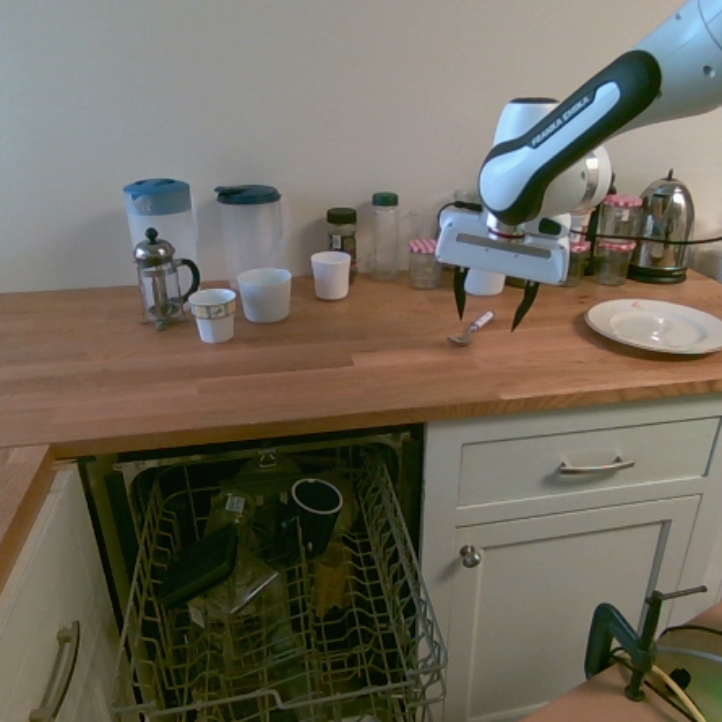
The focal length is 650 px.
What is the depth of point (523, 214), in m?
0.78
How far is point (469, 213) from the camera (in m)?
0.96
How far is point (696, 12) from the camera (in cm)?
60.3
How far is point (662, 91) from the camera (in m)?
0.63
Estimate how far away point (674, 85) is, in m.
0.63
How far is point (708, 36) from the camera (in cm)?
59.6
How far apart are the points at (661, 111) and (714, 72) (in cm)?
5.5
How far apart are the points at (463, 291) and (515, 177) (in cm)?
28.9
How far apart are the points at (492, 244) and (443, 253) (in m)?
0.07
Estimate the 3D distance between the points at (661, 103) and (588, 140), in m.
0.07
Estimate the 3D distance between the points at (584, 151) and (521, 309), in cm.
34.7
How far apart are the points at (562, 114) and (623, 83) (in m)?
0.07
